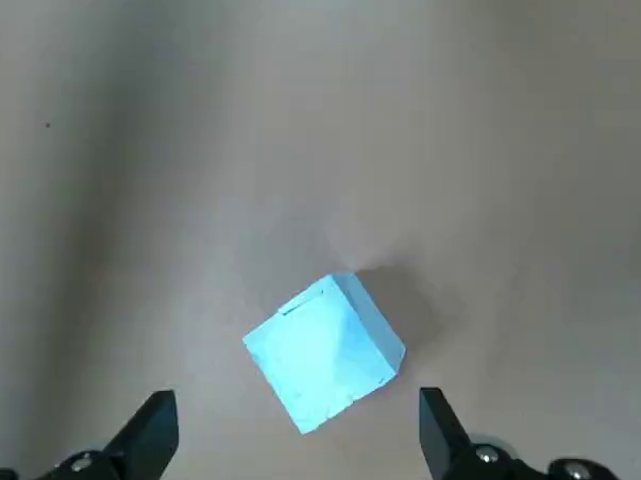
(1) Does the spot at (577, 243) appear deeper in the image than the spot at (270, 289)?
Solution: no
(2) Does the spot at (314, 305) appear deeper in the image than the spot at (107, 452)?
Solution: yes
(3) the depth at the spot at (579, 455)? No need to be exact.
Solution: 9 inches
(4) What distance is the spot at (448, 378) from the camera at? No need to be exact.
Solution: 10 inches
